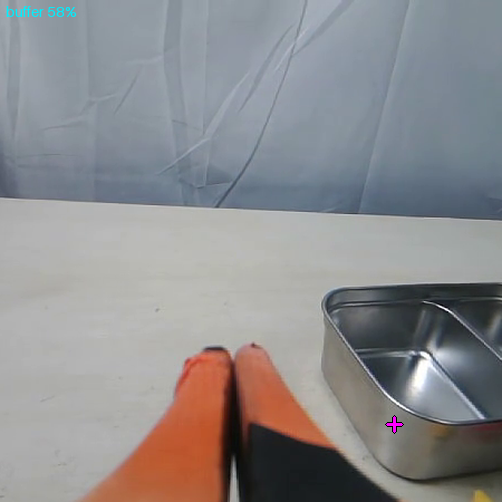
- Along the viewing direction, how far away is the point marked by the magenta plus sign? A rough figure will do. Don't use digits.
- thirty-four centimetres
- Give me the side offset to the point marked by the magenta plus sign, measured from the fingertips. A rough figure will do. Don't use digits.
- right ten centimetres
